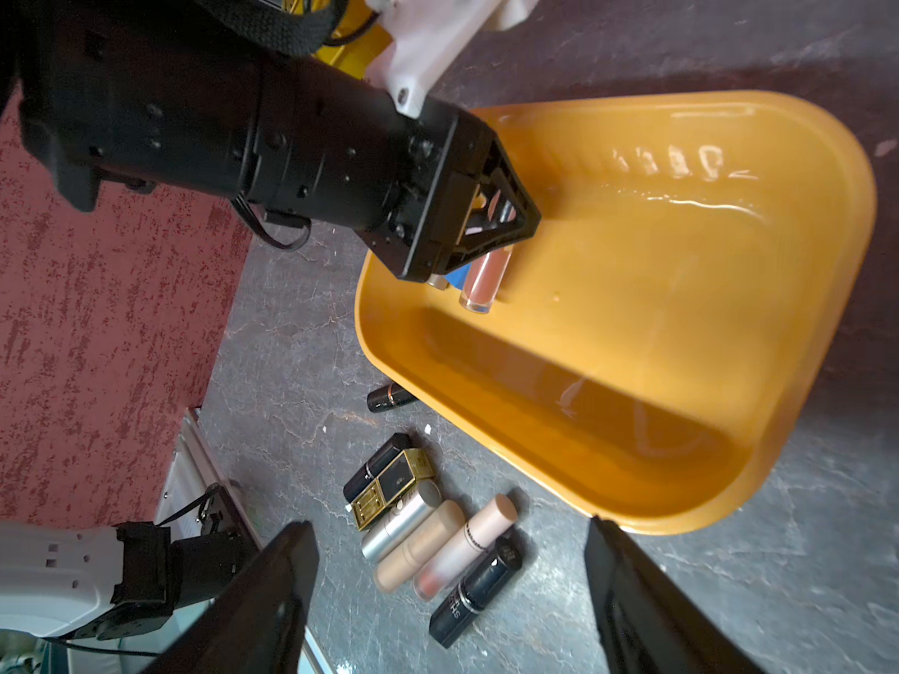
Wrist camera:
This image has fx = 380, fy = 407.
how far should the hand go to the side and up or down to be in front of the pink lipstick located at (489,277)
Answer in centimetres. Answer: I'd say 2.8 cm right and 0.1 cm up.
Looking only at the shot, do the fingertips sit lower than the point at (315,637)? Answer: No.
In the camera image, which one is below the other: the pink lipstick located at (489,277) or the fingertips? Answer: The fingertips appear below the pink lipstick located at (489,277) in the camera image.
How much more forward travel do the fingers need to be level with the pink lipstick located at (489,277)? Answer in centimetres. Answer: Looks like 18.6 cm.
